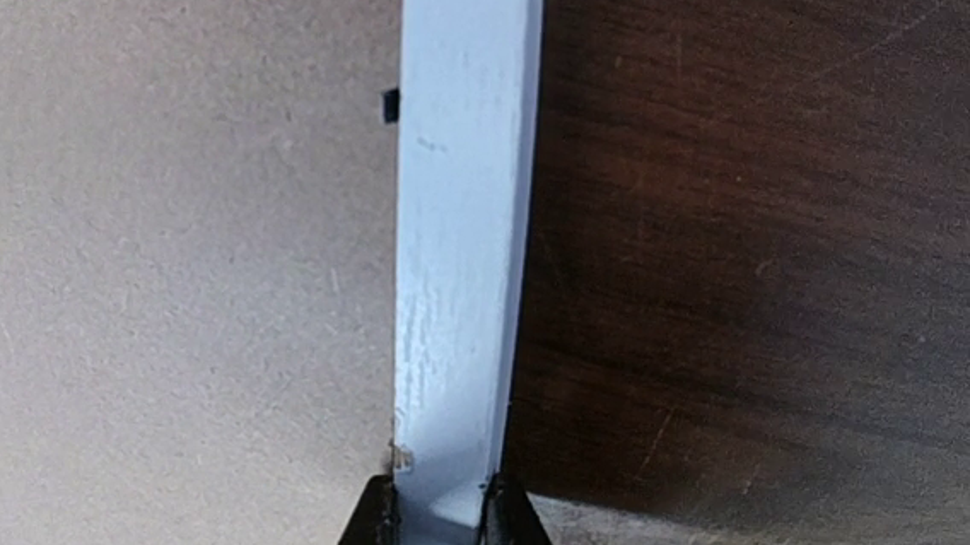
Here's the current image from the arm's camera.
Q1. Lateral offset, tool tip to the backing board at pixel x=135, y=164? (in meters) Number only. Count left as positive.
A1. +0.057

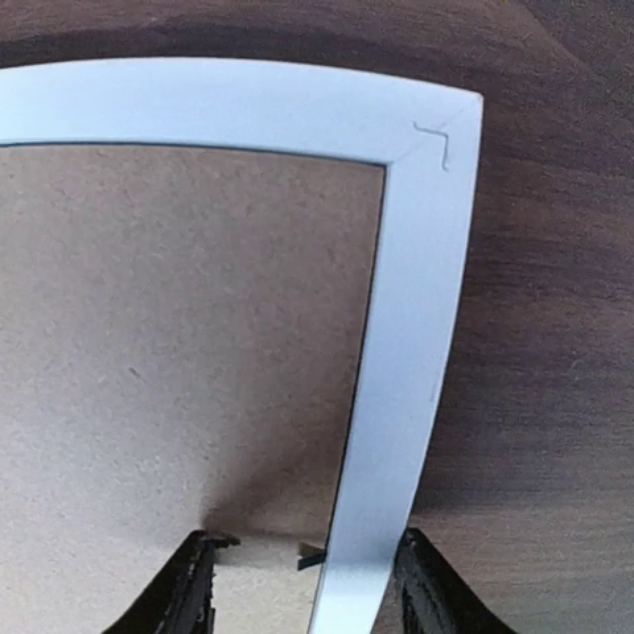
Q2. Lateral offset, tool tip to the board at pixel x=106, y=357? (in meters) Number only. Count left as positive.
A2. +0.040

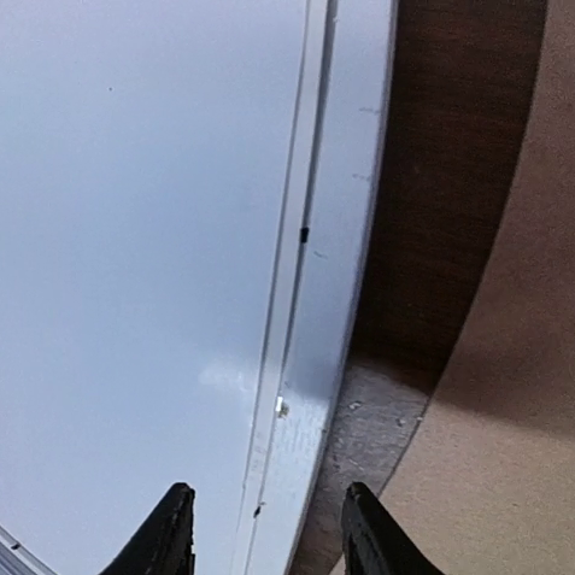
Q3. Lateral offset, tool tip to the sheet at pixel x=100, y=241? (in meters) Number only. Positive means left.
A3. +0.066

